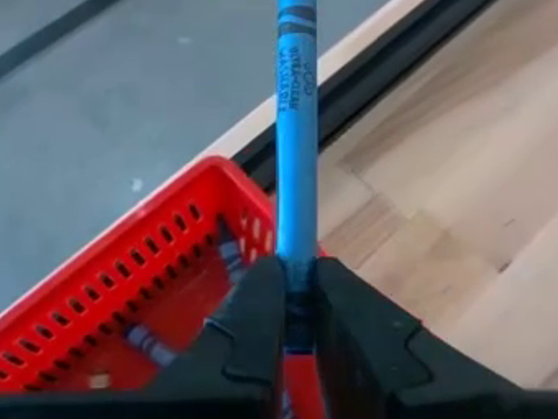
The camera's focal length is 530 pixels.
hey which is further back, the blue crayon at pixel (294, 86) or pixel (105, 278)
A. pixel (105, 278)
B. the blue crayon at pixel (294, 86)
A. pixel (105, 278)

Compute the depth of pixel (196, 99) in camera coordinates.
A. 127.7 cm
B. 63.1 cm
A. 127.7 cm

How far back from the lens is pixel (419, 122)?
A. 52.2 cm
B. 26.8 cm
B. 26.8 cm

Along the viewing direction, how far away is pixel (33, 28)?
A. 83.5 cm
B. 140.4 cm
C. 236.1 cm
B. 140.4 cm

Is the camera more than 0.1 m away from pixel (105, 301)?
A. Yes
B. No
A. Yes

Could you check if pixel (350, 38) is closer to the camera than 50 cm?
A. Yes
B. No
A. Yes

